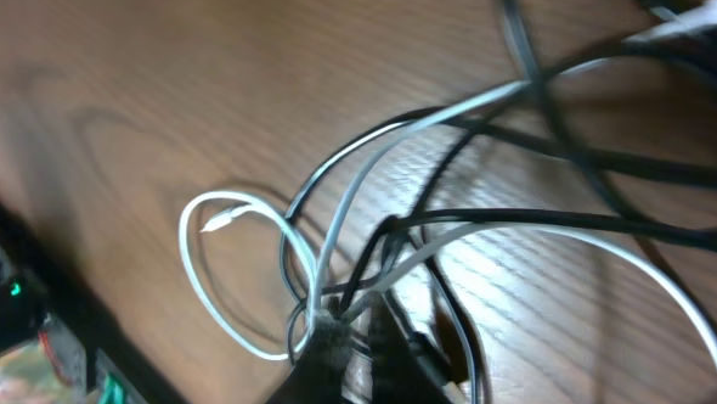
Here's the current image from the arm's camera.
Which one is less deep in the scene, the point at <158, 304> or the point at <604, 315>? The point at <604, 315>
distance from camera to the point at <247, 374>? 24.7 centimeters
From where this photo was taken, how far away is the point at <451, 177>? 14.7 centimeters
